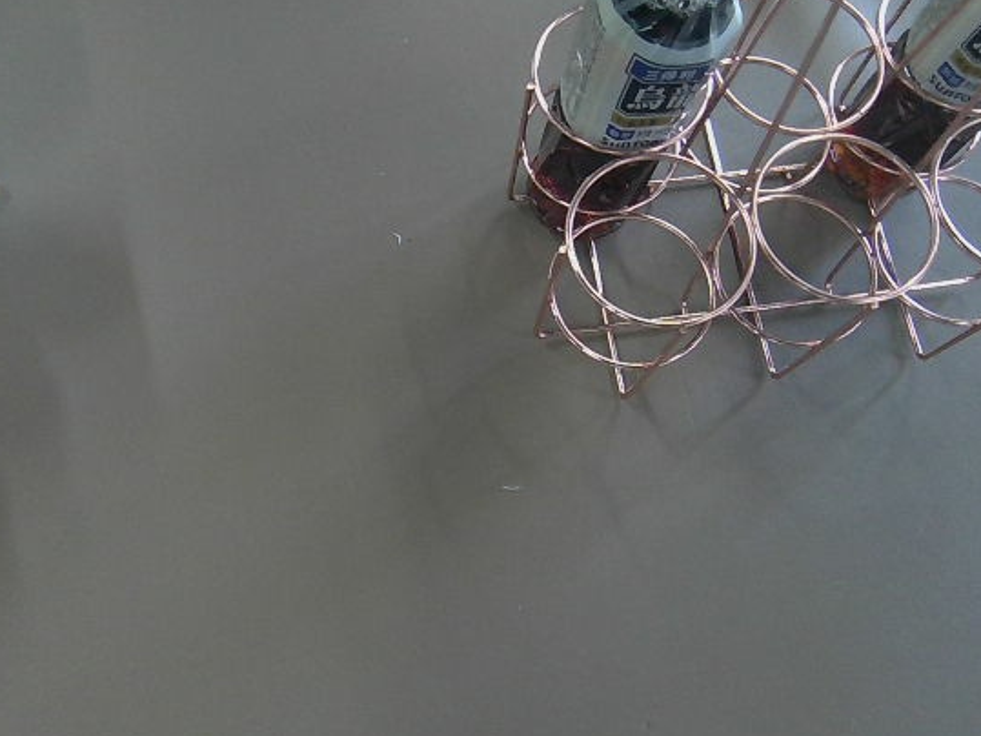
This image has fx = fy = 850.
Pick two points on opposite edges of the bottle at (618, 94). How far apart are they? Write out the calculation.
Physical size: about 5.8 cm
Endpoints: (561, 75), (682, 115)
Size in pixels = sqrt((682 - 561)^2 + (115 - 75)^2) = 127 px
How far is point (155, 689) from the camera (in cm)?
43.5
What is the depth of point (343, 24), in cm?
54.2
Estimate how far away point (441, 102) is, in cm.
52.9
